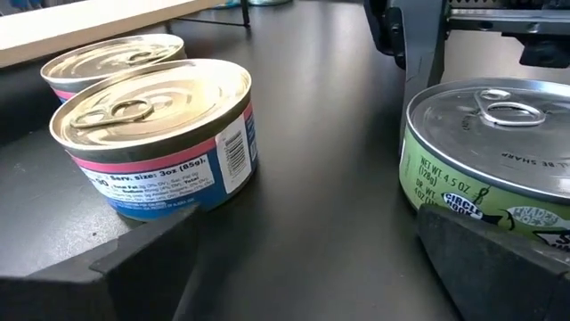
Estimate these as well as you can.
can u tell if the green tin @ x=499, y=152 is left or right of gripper Right, I think.
